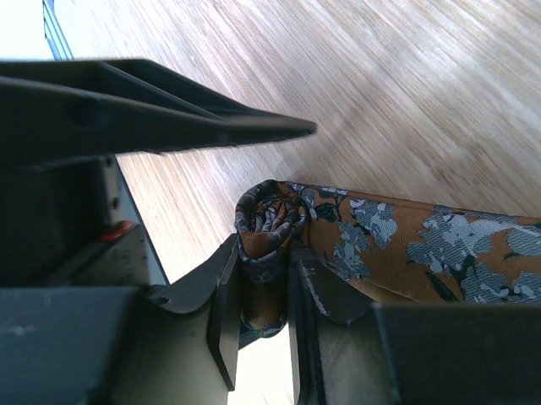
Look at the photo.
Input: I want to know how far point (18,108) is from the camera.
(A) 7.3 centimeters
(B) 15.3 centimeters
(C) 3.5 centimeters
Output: (A) 7.3 centimeters
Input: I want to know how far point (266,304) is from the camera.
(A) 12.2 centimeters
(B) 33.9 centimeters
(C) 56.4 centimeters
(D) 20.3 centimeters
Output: (A) 12.2 centimeters
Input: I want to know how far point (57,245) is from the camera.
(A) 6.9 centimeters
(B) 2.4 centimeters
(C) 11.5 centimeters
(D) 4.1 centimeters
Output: (C) 11.5 centimeters
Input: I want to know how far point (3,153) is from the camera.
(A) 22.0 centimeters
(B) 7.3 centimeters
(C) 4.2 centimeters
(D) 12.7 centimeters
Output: (B) 7.3 centimeters
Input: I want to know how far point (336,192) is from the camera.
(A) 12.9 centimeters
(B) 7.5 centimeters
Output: (A) 12.9 centimeters
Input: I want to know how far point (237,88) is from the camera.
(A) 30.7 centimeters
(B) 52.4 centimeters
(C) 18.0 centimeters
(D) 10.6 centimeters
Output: (C) 18.0 centimeters
